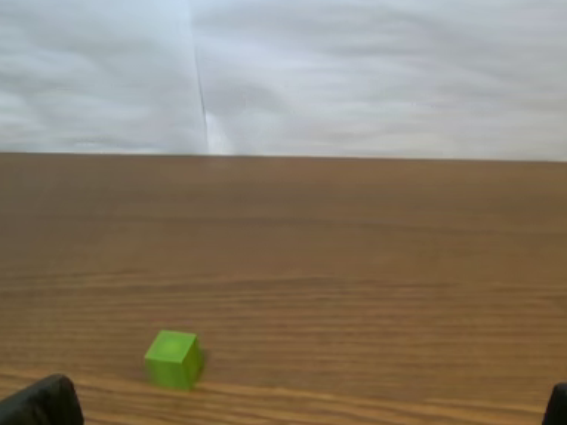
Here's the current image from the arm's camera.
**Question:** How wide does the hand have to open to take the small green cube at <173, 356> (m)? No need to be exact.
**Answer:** 0.04 m.

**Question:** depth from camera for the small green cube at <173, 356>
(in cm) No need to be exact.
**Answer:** 31 cm.

